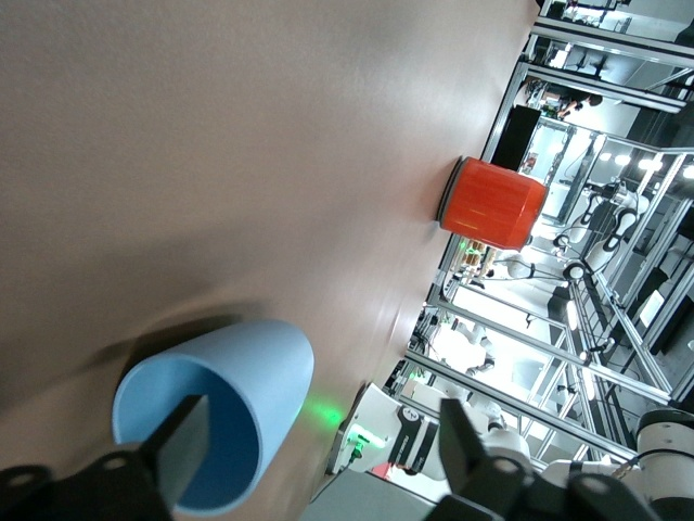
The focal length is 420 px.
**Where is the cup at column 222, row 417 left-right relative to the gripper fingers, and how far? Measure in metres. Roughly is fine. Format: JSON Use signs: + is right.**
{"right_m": -0.06}

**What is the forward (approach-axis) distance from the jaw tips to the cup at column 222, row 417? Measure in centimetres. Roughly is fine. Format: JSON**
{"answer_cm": 7}

